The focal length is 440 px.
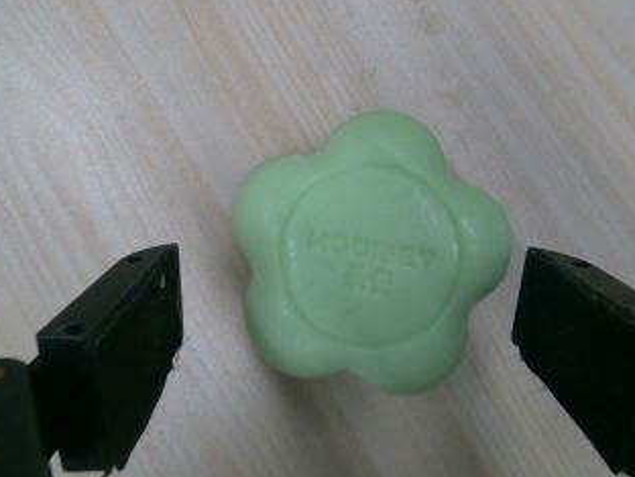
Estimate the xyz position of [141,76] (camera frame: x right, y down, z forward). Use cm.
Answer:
(-5.2, -4.8, 12.9)

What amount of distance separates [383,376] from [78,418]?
6.1 cm

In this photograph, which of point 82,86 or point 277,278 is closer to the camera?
point 277,278

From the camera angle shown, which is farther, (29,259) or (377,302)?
(29,259)

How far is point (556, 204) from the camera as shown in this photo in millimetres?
130

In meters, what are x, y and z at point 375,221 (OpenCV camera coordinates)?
(0.012, -0.004, 0.096)

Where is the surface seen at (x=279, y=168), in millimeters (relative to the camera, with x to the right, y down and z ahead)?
(-9, -16, 101)

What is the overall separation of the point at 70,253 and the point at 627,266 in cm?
16.4

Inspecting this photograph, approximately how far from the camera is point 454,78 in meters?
0.13

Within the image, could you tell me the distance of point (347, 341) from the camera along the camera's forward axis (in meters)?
0.10

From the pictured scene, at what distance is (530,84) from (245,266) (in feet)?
0.32

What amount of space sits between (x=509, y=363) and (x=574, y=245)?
0.04 metres

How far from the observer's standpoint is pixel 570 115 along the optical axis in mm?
129

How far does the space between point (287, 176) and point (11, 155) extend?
9.1 cm

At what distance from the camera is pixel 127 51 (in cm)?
12.9

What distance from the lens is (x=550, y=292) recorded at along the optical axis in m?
0.08

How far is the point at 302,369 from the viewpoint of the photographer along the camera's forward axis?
99mm

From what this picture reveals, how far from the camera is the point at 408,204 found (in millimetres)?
96

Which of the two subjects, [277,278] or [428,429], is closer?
[277,278]

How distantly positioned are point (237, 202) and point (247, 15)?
0.06 metres

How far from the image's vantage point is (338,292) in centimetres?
9.7
